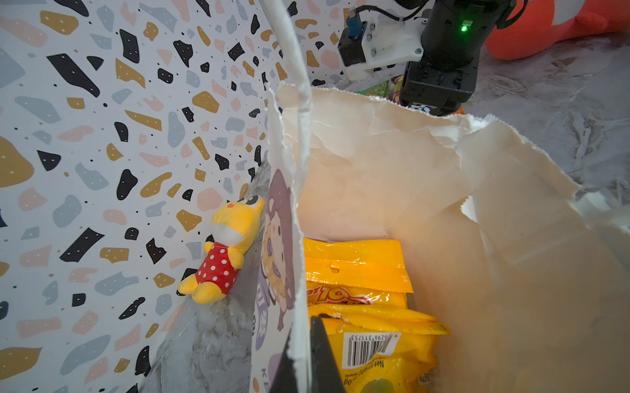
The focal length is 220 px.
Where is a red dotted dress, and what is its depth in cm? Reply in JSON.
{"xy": [217, 272], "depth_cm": 38.7}
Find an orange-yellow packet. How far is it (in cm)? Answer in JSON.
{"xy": [355, 272], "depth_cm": 19.8}
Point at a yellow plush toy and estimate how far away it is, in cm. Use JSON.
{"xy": [235, 228], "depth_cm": 40.0}
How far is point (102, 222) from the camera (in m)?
0.37
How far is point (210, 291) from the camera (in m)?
0.37
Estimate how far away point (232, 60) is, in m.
0.54
